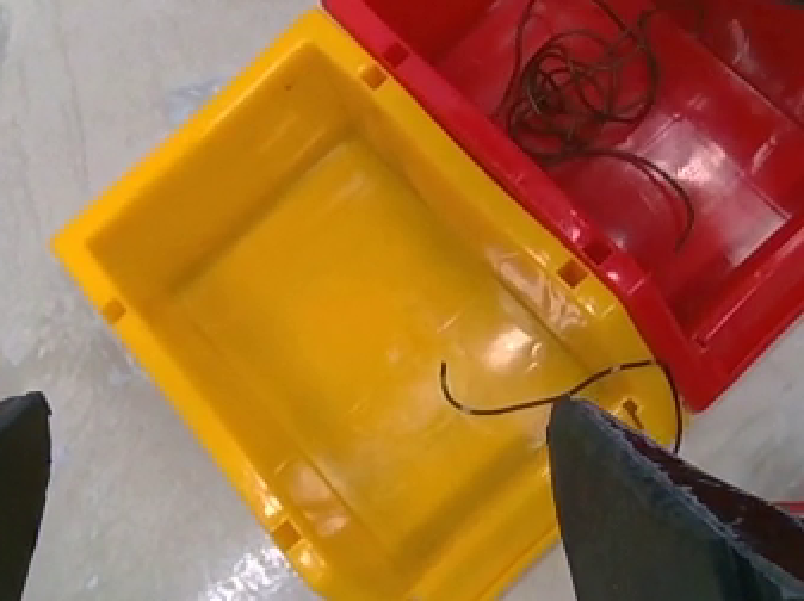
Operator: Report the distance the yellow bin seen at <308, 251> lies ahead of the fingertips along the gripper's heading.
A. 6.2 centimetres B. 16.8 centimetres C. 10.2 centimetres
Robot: B. 16.8 centimetres
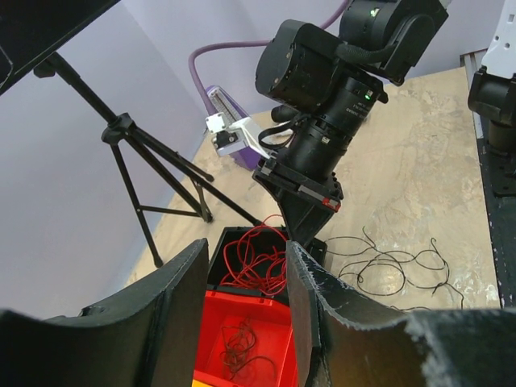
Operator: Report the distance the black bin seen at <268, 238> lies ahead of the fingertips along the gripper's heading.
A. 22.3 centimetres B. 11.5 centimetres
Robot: A. 22.3 centimetres
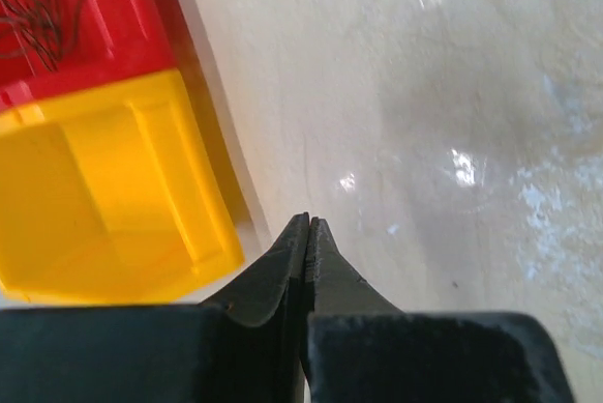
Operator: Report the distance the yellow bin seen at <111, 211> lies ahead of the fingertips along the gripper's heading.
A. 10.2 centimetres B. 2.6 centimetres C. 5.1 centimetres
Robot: A. 10.2 centimetres
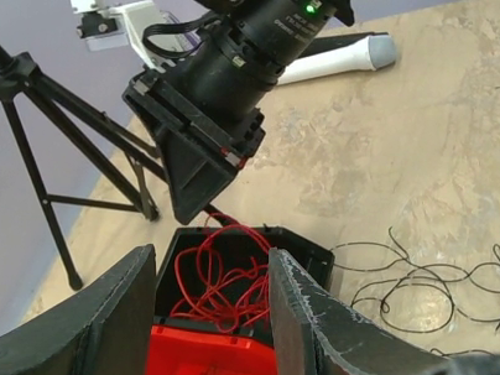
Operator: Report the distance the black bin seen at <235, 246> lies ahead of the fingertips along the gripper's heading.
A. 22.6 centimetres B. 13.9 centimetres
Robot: A. 22.6 centimetres
